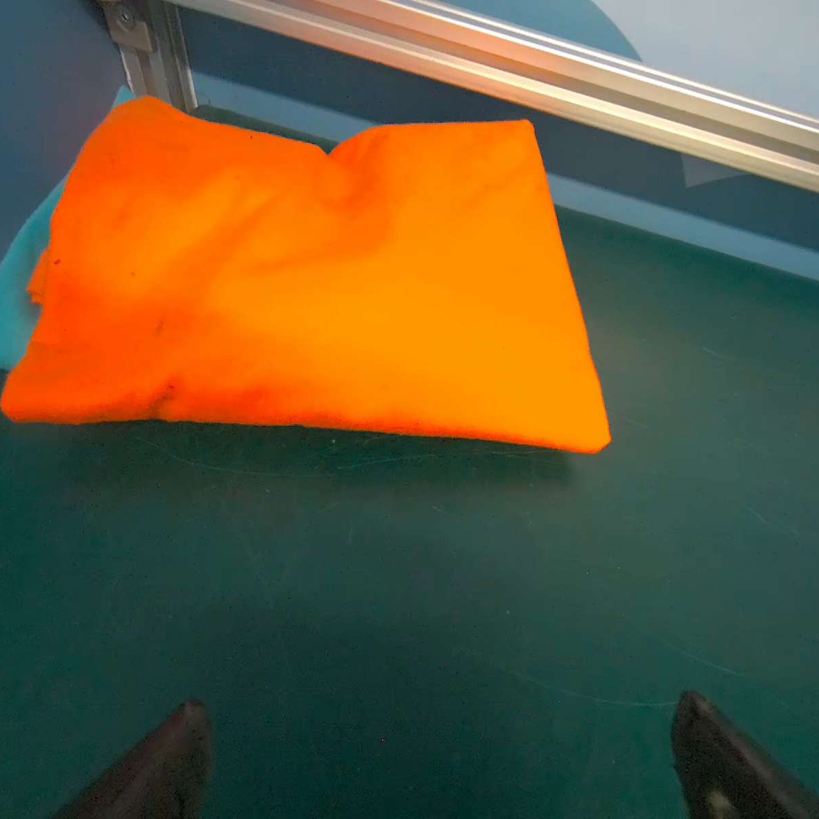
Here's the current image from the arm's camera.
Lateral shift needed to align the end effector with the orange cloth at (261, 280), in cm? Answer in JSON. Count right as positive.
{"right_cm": -6.7}
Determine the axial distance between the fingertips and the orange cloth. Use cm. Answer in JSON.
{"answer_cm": 11.7}
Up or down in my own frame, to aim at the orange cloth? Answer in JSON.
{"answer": "up"}
